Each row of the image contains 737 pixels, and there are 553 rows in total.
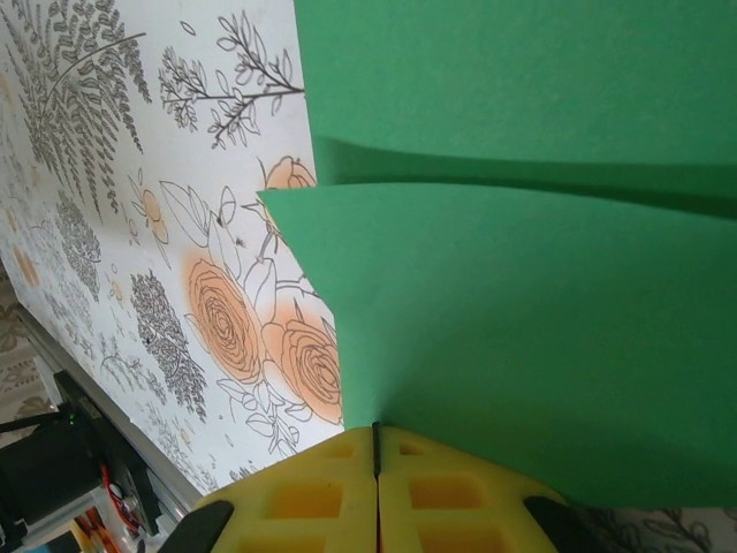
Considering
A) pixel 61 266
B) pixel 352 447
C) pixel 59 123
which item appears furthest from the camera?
pixel 61 266

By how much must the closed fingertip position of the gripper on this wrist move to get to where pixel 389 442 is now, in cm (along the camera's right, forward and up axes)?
(0.2, -1.3, 0.6)

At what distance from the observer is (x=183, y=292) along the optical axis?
0.144 metres

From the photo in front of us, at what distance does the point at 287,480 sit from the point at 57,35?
16.3 cm

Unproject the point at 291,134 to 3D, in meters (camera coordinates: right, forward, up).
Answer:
(-0.015, 0.082, 0.026)

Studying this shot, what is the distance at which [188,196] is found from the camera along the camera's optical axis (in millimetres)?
119

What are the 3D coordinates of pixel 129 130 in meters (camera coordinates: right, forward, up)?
(-0.072, 0.132, 0.043)

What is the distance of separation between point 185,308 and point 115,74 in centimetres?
7.2

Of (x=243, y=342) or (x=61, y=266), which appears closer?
(x=243, y=342)

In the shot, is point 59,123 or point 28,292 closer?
point 59,123

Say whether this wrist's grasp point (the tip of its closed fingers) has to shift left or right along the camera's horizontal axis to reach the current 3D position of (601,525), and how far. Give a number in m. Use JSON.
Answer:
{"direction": "right", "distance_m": 0.032}

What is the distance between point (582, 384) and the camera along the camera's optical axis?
5.7cm

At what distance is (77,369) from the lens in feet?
1.224

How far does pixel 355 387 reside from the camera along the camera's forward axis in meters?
0.091

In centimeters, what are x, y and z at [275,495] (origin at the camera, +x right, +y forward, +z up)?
(-1.4, 6.6, -3.3)

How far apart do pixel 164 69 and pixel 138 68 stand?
14 millimetres

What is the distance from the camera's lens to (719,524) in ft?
0.171

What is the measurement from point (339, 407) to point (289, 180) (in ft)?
0.168

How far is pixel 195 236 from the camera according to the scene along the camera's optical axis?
12.4cm

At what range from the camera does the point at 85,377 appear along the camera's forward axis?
0.359 m

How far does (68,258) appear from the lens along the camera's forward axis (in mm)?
249

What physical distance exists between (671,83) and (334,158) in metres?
0.047

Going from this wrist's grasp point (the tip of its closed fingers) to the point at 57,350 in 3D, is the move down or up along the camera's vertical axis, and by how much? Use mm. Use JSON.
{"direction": "down", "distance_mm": 35}

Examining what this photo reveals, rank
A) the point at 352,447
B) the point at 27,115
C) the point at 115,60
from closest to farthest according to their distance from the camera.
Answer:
the point at 352,447 → the point at 115,60 → the point at 27,115

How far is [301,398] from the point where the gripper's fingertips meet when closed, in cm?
2.8

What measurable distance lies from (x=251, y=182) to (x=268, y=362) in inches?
1.91

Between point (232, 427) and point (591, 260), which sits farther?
point (232, 427)
